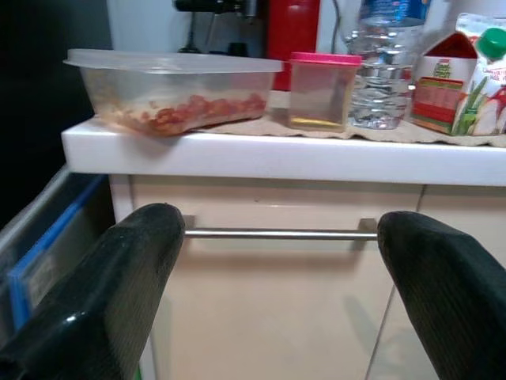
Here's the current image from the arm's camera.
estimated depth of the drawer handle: 0.338 m
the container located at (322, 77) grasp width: 0.057 m
